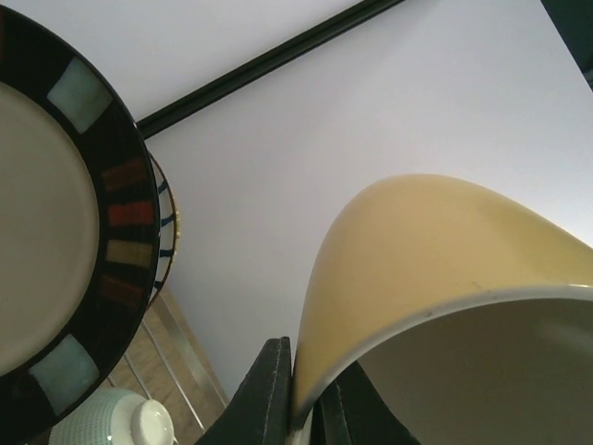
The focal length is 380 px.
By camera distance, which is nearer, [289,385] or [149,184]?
[289,385]

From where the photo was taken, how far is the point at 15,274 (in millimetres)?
187

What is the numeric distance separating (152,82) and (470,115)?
620 millimetres

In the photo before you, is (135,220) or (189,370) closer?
(135,220)

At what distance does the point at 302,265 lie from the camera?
2.534 feet

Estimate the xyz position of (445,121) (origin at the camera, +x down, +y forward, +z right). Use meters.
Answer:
(-0.209, 0.768, 0.309)

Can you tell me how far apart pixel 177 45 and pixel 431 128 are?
1.659 ft

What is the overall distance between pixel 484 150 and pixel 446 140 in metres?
0.08

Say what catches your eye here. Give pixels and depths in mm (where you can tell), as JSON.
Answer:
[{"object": "striped plate", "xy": [165, 230]}, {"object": "dark-rimmed plate", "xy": [50, 221], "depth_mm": 190}]

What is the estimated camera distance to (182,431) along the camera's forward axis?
1.629 ft

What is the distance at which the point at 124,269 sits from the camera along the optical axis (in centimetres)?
18.5

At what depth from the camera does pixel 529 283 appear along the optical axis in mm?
61

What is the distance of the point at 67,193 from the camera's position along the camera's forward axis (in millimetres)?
191

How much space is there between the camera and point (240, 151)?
770mm

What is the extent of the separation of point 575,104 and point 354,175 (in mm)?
487

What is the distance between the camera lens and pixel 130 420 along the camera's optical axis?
31.8cm

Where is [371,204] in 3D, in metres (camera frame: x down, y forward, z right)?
(-0.006, 0.120, 0.024)

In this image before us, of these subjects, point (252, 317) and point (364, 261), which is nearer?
point (364, 261)
